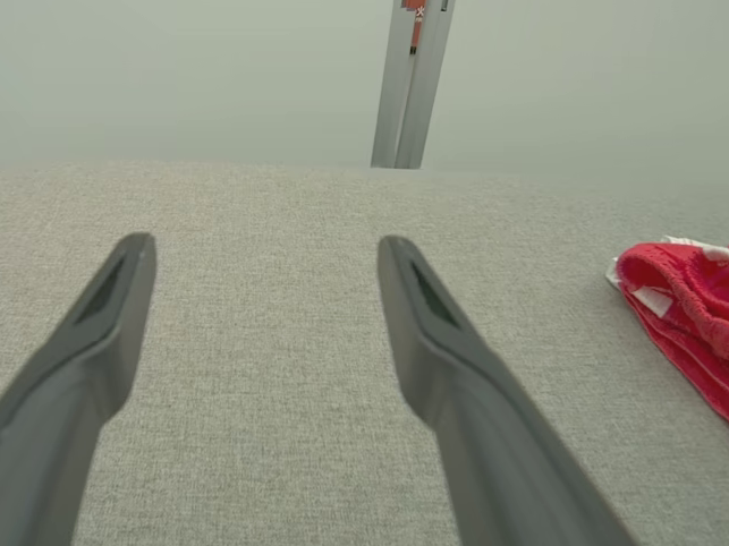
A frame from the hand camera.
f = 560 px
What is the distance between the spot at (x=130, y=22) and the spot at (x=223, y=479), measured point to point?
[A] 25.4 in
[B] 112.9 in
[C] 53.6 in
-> [A]
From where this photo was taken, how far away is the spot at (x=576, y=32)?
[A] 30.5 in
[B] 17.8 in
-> [A]
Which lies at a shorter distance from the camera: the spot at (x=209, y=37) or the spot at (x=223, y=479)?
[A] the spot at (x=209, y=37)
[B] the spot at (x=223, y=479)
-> [B]
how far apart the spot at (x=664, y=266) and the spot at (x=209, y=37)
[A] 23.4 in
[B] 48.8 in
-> [A]
